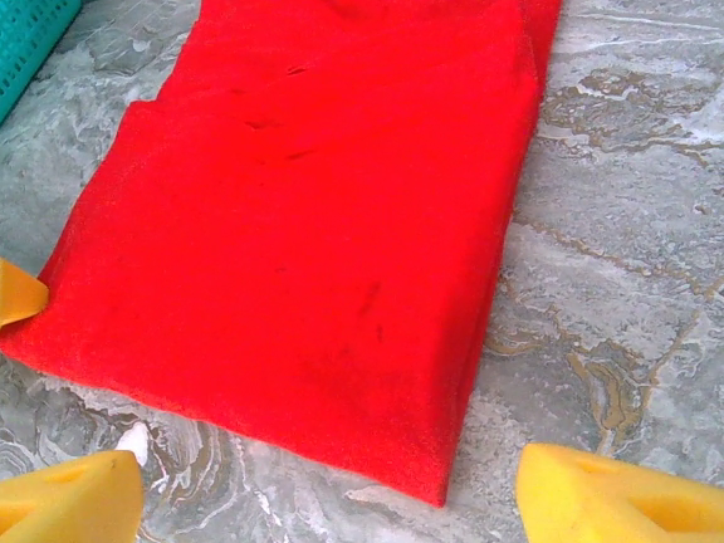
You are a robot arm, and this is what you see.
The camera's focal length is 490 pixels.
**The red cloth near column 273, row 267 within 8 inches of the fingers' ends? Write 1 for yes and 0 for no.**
1

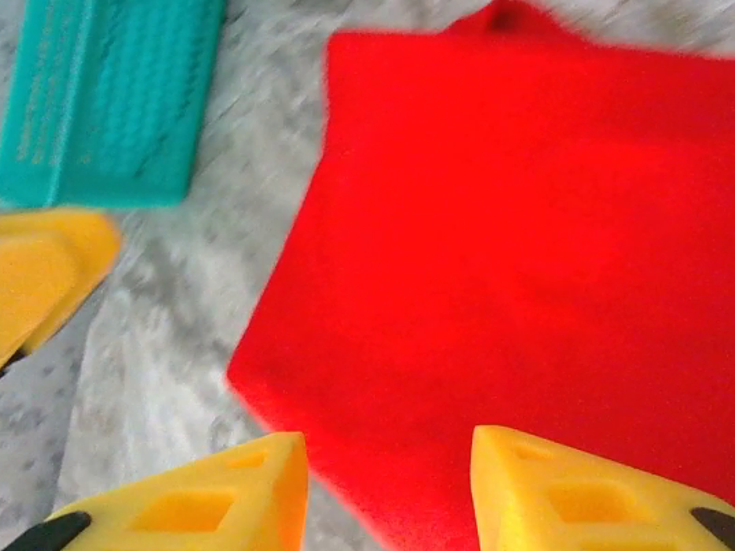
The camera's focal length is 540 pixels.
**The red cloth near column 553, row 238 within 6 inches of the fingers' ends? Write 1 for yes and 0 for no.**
1

